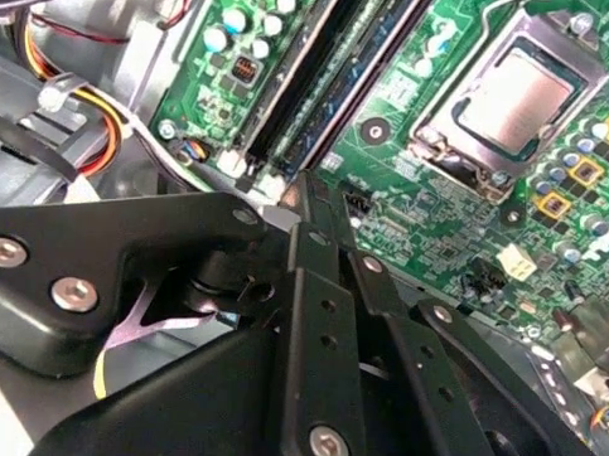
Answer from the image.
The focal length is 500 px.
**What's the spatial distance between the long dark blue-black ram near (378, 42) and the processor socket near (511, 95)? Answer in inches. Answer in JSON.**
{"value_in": 2}

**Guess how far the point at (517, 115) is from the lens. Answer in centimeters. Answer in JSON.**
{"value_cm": 20}

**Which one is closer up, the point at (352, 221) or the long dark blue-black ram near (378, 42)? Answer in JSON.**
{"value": "long dark blue-black ram near (378, 42)"}

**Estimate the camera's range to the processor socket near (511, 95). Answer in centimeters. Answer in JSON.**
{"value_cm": 19}

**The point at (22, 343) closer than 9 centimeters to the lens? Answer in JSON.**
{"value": true}

